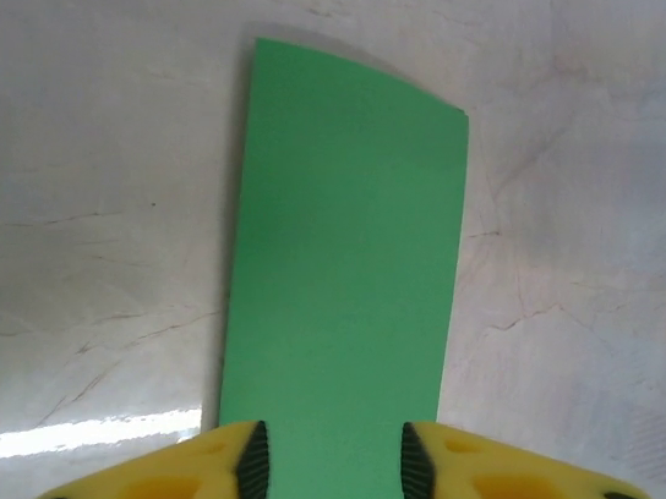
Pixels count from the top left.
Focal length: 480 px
**Question:** Camera-to-pixel (16, 105) range?
**Answer:** 98mm

**Question:** How far is pixel (454, 160) away from pixel (415, 267)?
**Answer:** 45mm

**Question:** So how far away from us is the green strip @ (342, 277) in this picture?
**Answer:** 161mm

**Question:** closest to cam between pixel (60, 27) and pixel (505, 456)?
**Answer:** Pixel (505, 456)

**Question:** Need to know if pixel (249, 310) is further from the camera than pixel (577, 399). (yes/no)
**Answer:** No

